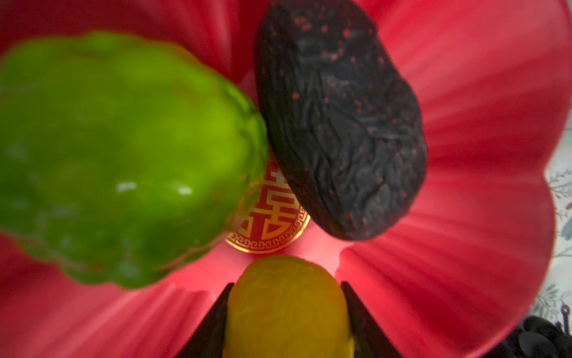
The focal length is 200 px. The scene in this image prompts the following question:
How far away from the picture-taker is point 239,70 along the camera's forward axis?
96 millimetres

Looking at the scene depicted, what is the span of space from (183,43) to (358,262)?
0.472 ft

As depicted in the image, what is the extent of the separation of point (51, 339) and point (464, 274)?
19.6cm

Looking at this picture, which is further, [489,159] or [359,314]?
[489,159]

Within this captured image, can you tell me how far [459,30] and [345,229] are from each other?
0.09 m

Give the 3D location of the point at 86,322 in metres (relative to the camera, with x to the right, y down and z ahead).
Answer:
(-0.093, 0.062, 0.093)

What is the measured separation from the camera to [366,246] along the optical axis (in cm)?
12.9

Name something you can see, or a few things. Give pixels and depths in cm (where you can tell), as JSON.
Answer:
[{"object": "lime-green scaly ball", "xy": [123, 155]}, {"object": "small yellow fruit", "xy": [288, 309], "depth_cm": 6.7}]

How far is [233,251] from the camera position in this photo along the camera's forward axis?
119 mm

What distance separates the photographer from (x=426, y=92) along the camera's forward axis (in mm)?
97

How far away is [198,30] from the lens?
85 mm

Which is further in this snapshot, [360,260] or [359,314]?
[360,260]

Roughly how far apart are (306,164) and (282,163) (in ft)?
0.05

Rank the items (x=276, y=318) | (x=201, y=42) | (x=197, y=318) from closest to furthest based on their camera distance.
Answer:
1. (x=276, y=318)
2. (x=201, y=42)
3. (x=197, y=318)

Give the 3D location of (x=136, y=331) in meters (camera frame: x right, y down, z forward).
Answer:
(-0.079, 0.075, 0.106)

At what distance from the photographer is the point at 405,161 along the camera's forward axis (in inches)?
2.48

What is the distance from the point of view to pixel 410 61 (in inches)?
3.58

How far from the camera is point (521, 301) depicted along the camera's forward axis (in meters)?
0.10
